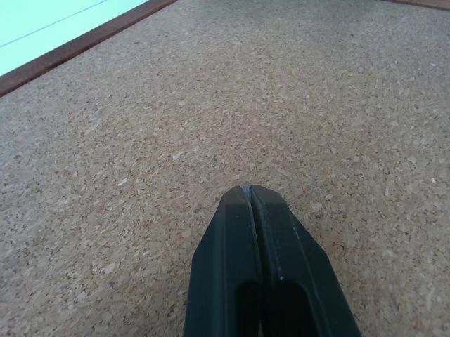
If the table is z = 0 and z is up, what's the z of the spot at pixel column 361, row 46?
About 0.000 metres.
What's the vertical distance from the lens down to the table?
About 0.091 metres.
